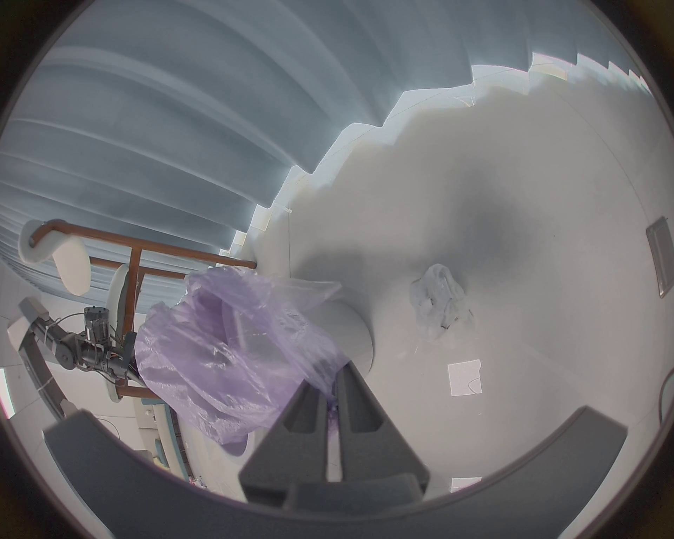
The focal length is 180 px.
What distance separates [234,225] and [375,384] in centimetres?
65.4

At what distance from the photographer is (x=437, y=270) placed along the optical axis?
191 mm

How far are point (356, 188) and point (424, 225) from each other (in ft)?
0.59

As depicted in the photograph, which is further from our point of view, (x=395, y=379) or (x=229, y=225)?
(x=229, y=225)

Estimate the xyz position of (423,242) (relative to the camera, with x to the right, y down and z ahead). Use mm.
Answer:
(142, -45, 275)

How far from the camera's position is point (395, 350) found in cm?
27.2

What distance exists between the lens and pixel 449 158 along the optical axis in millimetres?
258

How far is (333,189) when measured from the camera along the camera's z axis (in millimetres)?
425

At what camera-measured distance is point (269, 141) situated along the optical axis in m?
0.35

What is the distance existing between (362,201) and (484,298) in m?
0.28

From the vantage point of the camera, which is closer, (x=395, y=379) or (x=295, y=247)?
(x=395, y=379)

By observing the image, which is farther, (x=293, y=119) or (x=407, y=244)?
(x=293, y=119)

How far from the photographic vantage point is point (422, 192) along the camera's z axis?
286 millimetres

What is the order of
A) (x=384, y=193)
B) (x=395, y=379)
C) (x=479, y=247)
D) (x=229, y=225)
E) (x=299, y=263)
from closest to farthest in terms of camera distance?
(x=479, y=247) < (x=395, y=379) < (x=384, y=193) < (x=299, y=263) < (x=229, y=225)

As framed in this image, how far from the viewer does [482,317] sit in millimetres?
203

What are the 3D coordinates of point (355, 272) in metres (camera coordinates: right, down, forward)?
(0.037, 0.004, 0.348)

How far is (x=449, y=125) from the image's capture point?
0.26 meters

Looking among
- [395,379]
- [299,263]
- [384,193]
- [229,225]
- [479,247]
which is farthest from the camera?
[229,225]

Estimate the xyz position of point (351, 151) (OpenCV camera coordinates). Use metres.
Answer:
(0.041, -0.301, 0.410)

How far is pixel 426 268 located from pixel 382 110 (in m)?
0.35

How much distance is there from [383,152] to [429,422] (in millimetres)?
513

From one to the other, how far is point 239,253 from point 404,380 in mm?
738

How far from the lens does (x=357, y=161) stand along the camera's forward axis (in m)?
0.39
